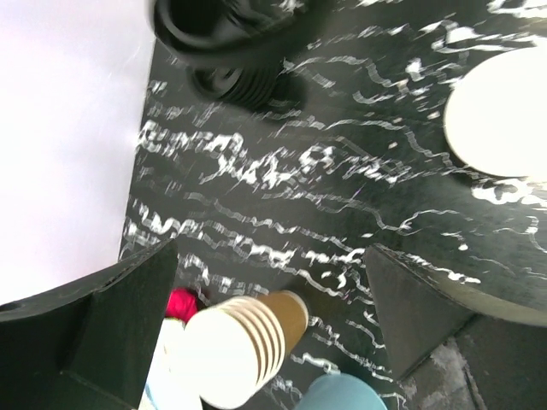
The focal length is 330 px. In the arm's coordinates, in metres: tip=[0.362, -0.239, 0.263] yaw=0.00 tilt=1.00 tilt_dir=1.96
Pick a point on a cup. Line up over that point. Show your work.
Cup: pixel (333, 392)
Spot straight below the gripper: (387, 231)
Gap right in the picture ≈ -0.048 m
Gap up in the picture ≈ -0.174 m
Picture right, in the arm's axes = (cos(yaw), sin(yaw)) = (cos(0.00), sin(0.00)) = (1.000, 0.000)
Picture up, in the arm's axes = (-sin(yaw), cos(yaw)) = (0.000, 1.000)
Move = gap right × picture right + gap up × picture up = -0.048 × (1.000, 0.000) + (-0.174) × (0.000, 1.000) = (-0.048, -0.174) m
New position = tip + move = (0.362, -0.239) + (-0.048, -0.174) = (0.314, -0.413) m
Length of the move = √((-0.048)² + (-0.174)²) = 0.180 m
Lined up to begin with (within 0.02 m)? 0.180 ≥ 0.02, so no
